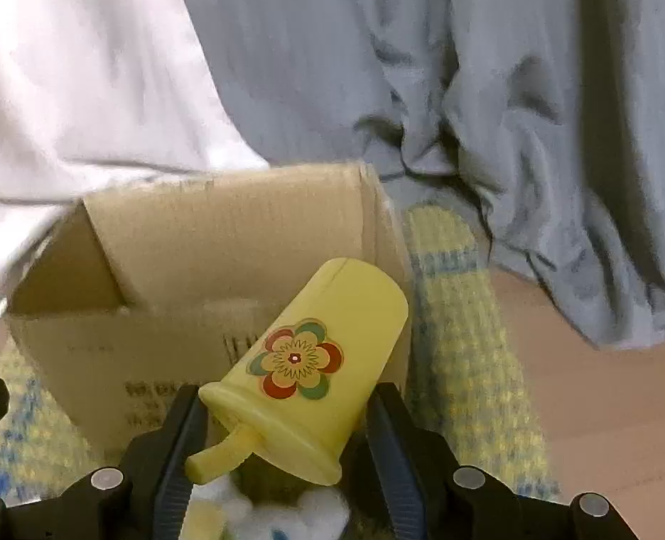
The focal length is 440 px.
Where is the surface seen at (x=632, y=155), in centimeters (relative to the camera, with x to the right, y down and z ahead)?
(25.4, -9.6, 29.7)

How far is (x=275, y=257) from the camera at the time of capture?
349 millimetres

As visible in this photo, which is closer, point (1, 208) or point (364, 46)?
point (364, 46)

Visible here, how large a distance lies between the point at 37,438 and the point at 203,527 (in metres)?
0.213

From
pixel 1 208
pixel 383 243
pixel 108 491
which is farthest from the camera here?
pixel 1 208

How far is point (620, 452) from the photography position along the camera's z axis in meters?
0.270

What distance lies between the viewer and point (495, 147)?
37.7cm

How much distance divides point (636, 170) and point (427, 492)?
0.354 metres

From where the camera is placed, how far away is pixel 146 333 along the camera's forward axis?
0.198m

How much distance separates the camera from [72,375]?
21.9 cm

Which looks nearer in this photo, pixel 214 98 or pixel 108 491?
pixel 108 491

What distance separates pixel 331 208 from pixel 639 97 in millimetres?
273

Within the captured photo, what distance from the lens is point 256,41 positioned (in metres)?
0.364

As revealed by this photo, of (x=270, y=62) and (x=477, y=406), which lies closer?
(x=477, y=406)

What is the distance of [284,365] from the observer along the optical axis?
103mm

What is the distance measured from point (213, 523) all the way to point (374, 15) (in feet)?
1.293

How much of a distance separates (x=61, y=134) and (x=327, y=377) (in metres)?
0.442

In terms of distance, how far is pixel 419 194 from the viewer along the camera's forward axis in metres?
0.529

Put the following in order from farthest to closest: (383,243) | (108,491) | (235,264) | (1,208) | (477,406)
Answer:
(1,208)
(235,264)
(477,406)
(383,243)
(108,491)

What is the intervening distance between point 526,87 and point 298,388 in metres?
0.382

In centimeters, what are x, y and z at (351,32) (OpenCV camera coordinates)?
(2.0, -20.1, 33.3)

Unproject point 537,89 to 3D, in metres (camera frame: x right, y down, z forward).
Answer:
(0.199, -0.171, 0.362)

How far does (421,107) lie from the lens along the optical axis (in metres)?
0.402
